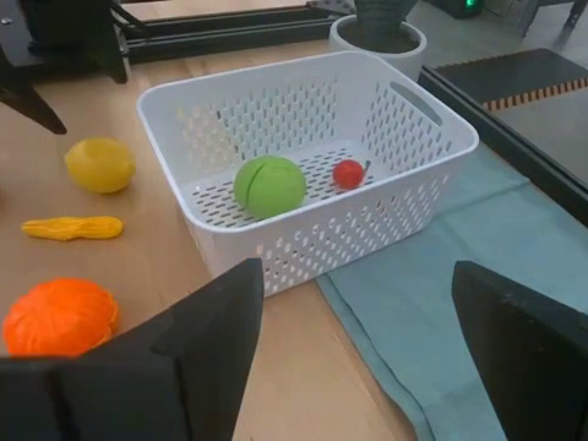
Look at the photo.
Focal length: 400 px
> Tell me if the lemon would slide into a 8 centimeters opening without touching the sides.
yes
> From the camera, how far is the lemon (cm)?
29.5
